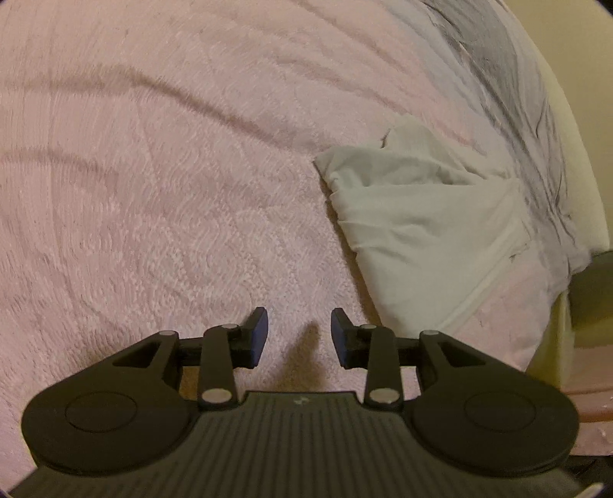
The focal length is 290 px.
### Let me know the depth of the spot at (312, 455). (in inches) Return JSON.
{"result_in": 1.7}

### Guess how far the spot at (421, 27) is from the lens. (in inches) Return JSON.
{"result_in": 15.5}

### How far into the scene is the spot at (102, 330), counting from the camera in inches? Return JSON.
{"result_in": 4.1}

### Estimate the camera's range to the spot at (122, 64). (in inches) Return JSON.
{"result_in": 5.0}

### Pick the farther one: the spot at (502, 65) or the spot at (267, 118). Return JSON.
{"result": "spot at (502, 65)"}

### Estimate depth: the spot at (75, 255). (in inches) Return JSON.
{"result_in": 4.0}

